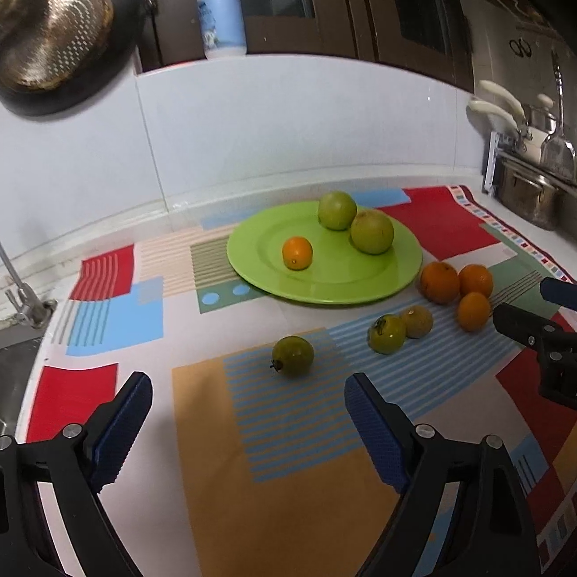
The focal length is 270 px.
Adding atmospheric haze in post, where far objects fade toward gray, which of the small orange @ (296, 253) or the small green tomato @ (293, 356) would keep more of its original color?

The small green tomato

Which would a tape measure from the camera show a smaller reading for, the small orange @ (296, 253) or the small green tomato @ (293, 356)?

The small green tomato

